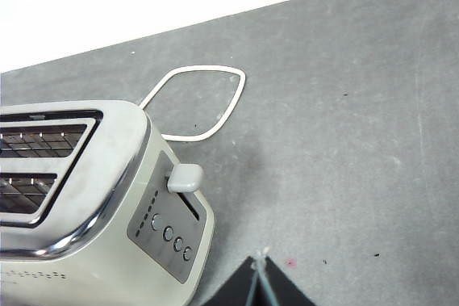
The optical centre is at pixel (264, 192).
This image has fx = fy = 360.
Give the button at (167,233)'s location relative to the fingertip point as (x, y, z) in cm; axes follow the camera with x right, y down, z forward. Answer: [-8.4, 1.0, 18.1]
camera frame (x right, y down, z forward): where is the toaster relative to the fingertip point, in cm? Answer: [-10.9, -0.7, 11.9]
